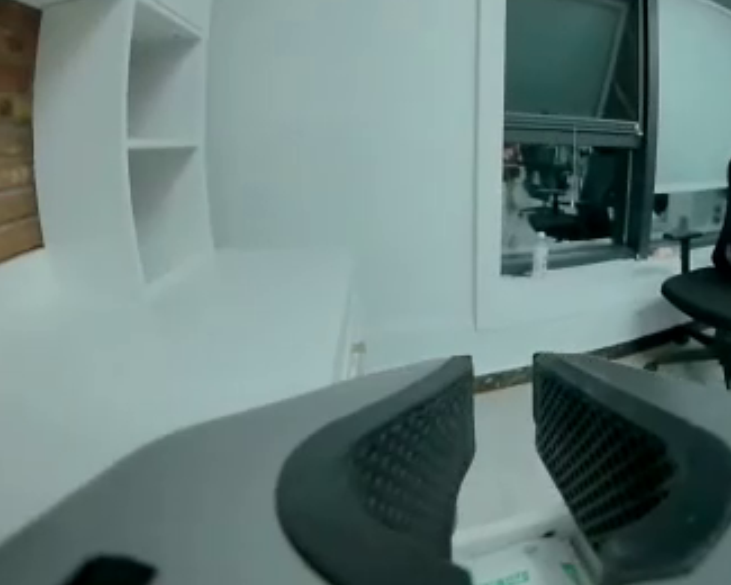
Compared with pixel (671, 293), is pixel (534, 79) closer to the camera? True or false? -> false
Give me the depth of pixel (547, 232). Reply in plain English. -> Pixel (547, 232) lies at roughly 58.2 inches from the camera.
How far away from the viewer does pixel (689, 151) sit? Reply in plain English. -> Pixel (689, 151) has a depth from the camera of 45.4 inches.
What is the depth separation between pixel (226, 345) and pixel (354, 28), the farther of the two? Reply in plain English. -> The additional distance from the camera to pixel (354, 28), beyond pixel (226, 345), is 15.5 inches.
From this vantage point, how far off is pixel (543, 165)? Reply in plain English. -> Pixel (543, 165) appears at a camera distance of 52.2 inches.
